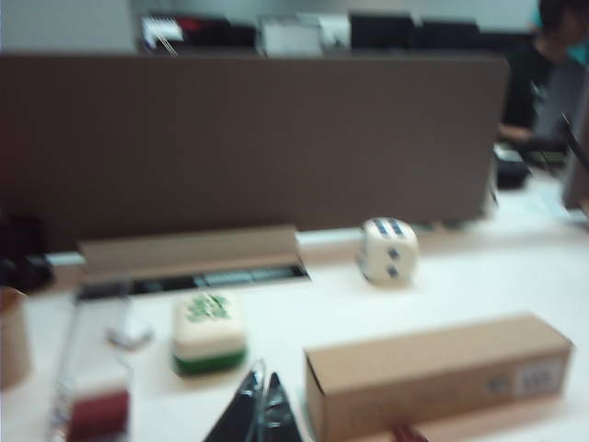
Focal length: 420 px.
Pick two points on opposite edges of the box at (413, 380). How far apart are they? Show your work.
True span ~ 29.1 cm
Edge pixels: (307, 398), (569, 356)
Apparent span = sqrt((569 - 307)**2 + (398 - 356)**2) = 265 px
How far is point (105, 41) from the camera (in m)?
2.396
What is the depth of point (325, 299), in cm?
64.6
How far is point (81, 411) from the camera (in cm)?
39.9
